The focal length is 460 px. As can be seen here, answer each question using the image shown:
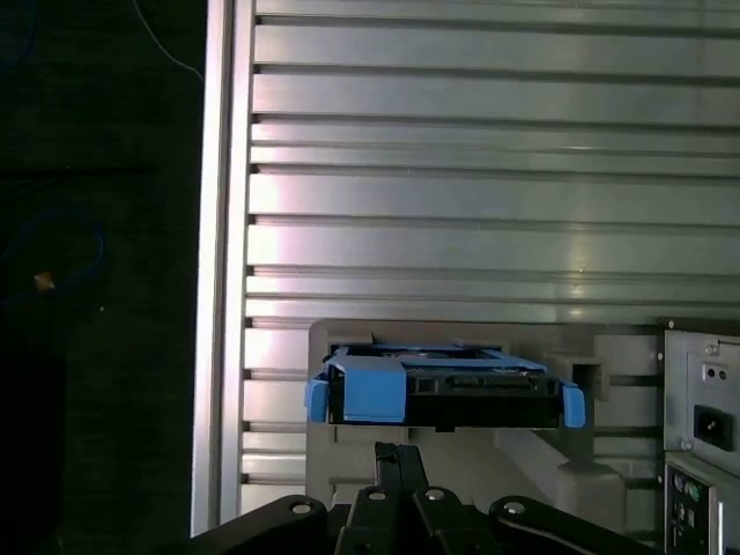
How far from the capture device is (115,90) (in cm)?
119.3

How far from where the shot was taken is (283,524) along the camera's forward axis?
9.6 cm

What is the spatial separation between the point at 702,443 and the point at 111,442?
1.259 meters

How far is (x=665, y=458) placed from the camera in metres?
0.340

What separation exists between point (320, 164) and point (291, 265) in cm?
8.2

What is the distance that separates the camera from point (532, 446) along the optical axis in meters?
0.266

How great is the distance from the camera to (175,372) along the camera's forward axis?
3.824ft

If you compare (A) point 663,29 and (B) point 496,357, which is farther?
(A) point 663,29

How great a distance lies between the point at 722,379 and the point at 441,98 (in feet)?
0.935

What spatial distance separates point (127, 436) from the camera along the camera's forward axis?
115.7 cm

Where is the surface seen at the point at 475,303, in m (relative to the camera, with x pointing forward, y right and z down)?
(0.355, 0.082, 0.016)

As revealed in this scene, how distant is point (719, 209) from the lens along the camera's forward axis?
1.182 feet

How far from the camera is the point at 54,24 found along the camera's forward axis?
1.196 meters

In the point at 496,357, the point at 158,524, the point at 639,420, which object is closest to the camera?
the point at 496,357

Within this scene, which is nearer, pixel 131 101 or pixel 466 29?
pixel 466 29

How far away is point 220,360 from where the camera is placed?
357 millimetres

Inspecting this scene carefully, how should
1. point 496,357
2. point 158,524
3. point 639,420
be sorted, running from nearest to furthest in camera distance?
point 496,357 < point 639,420 < point 158,524

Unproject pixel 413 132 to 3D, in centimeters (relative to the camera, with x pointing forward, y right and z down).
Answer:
(35.9, 3.4, -11.9)

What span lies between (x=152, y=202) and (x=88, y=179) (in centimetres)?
18.0

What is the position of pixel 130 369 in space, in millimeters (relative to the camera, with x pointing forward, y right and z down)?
(1166, -617, 221)

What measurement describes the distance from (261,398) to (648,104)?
1.259 feet

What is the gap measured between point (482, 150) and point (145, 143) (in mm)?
1104

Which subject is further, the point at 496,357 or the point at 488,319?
the point at 488,319
